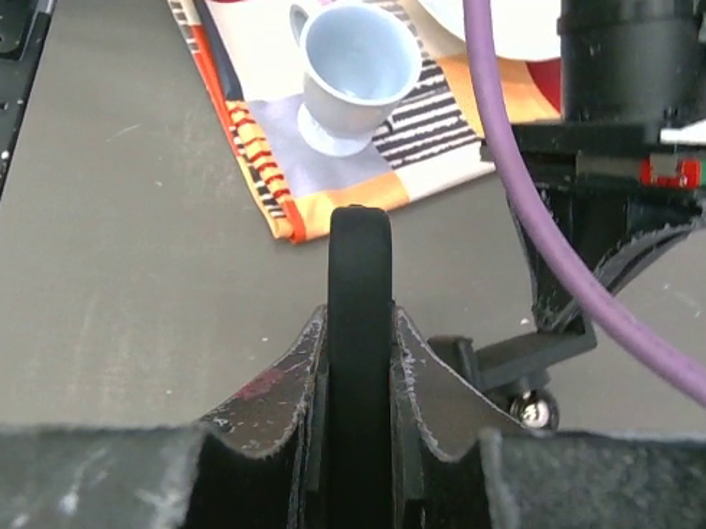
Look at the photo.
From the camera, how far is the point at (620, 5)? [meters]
0.179

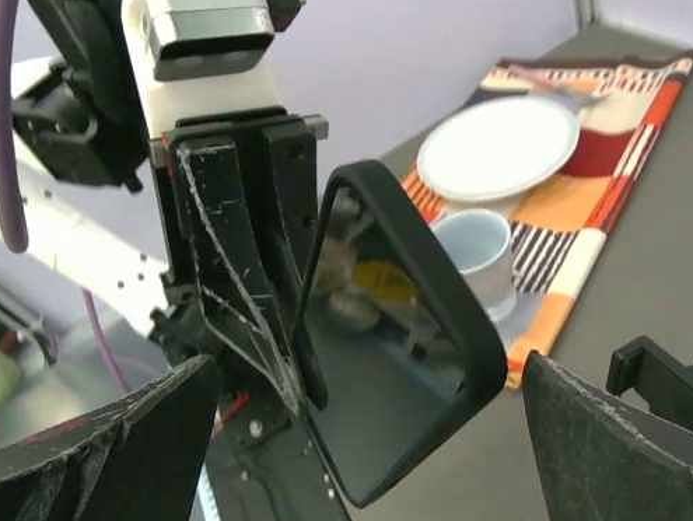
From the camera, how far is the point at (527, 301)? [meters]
0.561

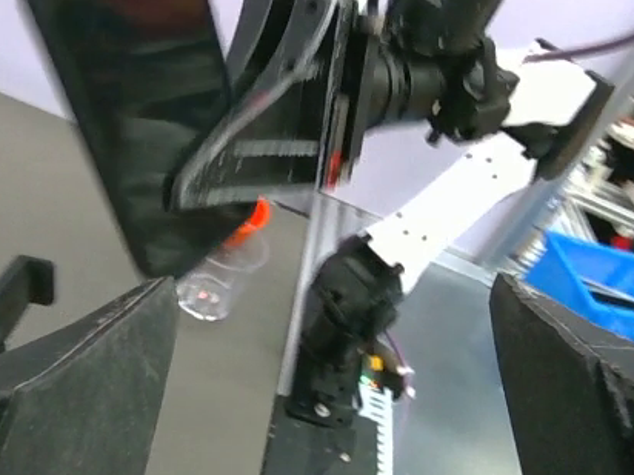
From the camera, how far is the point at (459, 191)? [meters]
0.587

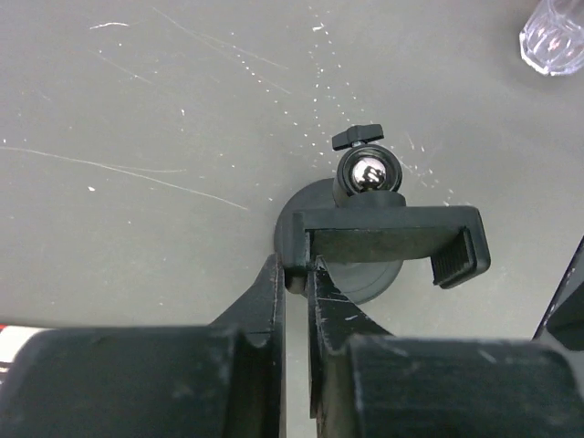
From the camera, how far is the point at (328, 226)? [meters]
0.124

